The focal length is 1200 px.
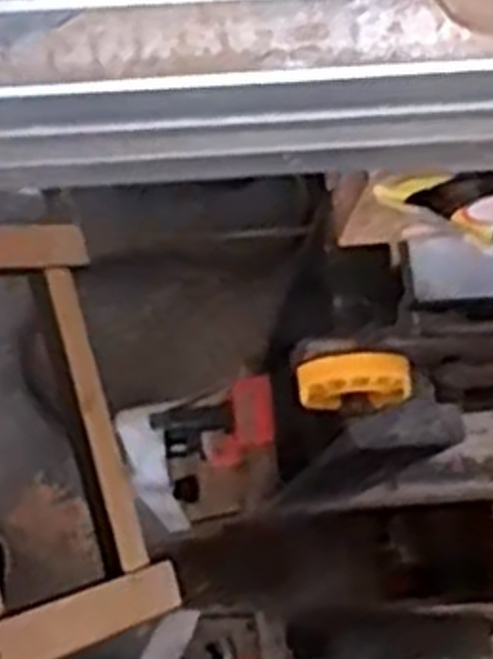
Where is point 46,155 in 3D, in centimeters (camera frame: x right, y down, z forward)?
(-5.4, -4.7, 31.6)

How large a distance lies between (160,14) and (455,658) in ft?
1.280

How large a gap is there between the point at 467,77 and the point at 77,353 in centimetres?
45.2

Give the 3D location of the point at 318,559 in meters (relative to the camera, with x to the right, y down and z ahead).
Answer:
(0.084, 0.268, 1.448)

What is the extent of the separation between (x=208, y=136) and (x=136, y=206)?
126.1cm

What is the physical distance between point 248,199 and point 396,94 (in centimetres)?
127.4

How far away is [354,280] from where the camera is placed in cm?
60.5

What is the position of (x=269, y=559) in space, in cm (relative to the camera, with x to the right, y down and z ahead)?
(2.6, 27.1, 146.2)

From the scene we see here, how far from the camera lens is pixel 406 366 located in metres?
0.533

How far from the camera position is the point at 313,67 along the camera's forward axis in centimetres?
27.8

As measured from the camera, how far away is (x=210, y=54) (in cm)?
27.5

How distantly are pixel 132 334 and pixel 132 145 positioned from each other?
4.100 ft

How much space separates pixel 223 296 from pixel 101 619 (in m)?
0.930

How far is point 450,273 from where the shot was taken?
0.524m

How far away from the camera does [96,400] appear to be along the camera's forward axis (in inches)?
27.76

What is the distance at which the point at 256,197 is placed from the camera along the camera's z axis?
1.565 metres

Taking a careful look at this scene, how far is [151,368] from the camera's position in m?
1.558

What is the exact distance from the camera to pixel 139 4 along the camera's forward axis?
269mm
